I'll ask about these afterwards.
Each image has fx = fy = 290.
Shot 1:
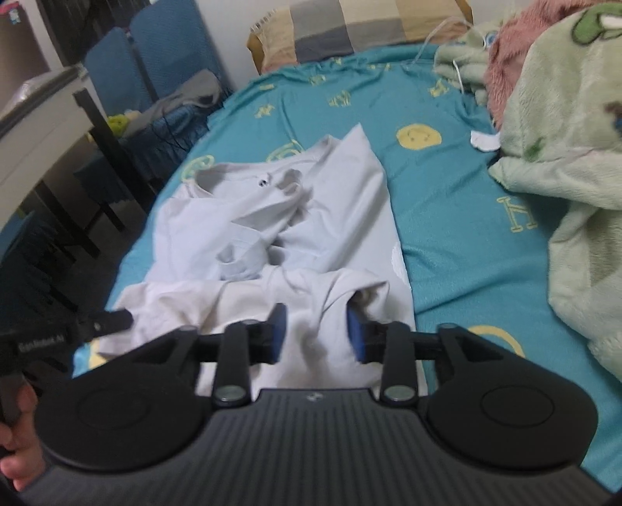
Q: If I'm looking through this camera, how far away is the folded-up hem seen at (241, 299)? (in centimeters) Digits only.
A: 19.3
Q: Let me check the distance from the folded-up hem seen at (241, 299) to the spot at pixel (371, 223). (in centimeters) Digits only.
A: 14.2
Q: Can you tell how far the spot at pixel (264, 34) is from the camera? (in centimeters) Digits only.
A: 82.8
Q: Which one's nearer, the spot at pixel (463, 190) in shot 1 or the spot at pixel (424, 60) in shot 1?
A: spot at pixel (463, 190) in shot 1
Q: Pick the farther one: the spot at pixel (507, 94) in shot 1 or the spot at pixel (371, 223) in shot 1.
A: spot at pixel (507, 94) in shot 1
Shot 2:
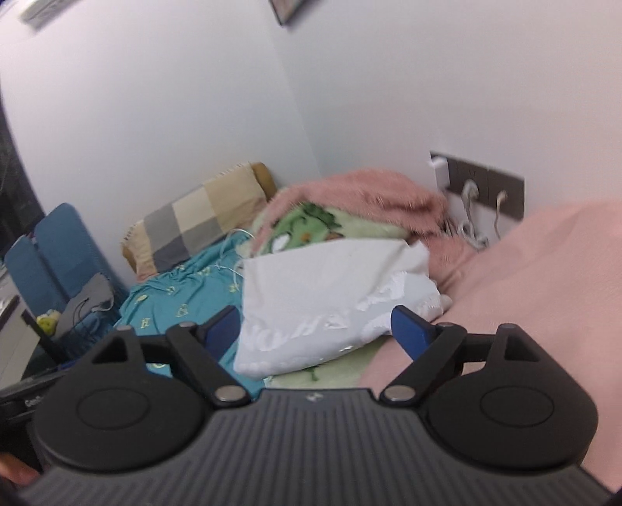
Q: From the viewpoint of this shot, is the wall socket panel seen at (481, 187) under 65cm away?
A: yes
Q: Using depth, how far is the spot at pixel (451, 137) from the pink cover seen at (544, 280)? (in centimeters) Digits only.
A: 41.8
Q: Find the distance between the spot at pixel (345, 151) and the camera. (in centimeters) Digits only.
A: 107.6
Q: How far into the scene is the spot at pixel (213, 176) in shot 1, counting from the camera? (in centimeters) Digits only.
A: 40.4
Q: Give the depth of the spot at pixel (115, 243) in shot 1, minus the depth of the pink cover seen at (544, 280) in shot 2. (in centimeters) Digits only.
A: 105.1
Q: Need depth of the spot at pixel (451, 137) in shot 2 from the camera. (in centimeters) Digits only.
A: 51.8
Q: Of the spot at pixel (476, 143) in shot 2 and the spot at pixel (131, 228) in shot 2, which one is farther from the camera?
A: spot at pixel (131, 228) in shot 2
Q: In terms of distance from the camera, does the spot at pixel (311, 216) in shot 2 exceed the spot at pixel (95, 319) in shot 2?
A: no
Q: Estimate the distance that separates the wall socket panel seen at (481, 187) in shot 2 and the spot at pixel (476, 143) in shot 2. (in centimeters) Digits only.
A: 8.7
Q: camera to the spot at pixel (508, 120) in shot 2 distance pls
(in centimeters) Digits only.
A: 36.1
